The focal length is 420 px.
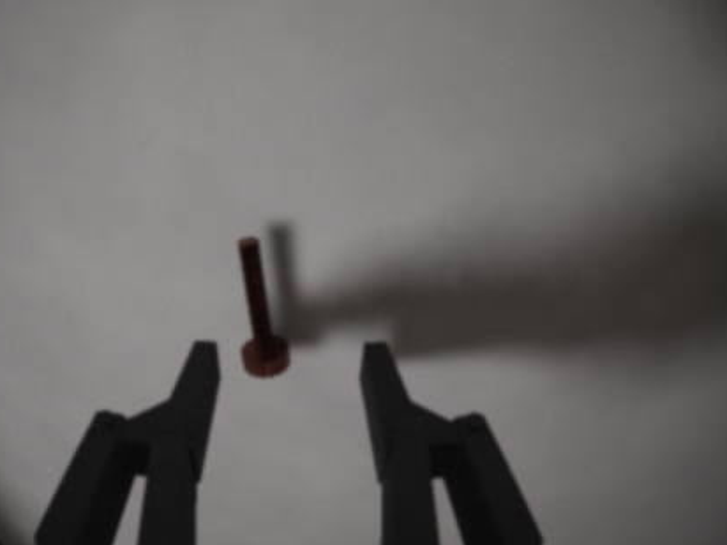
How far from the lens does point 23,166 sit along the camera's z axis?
0.350 ft

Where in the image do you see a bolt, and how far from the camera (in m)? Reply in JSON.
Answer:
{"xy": [263, 350], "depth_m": 0.117}

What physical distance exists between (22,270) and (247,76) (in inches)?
4.78

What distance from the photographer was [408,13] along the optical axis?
84 mm

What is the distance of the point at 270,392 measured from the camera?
0.452 feet

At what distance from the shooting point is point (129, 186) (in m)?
0.108

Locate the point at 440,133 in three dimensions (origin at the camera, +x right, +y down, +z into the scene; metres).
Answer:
(0.019, -0.033, 0.096)

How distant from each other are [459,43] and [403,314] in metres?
0.073

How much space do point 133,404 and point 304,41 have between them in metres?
0.152

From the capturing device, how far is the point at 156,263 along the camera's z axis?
11.9cm

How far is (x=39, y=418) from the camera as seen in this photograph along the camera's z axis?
0.566 ft

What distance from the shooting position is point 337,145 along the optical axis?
0.099m

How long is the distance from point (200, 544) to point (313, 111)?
0.815 feet

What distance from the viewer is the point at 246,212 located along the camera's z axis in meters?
0.109

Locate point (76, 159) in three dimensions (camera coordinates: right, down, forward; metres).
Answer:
(-0.087, -0.034, 0.105)
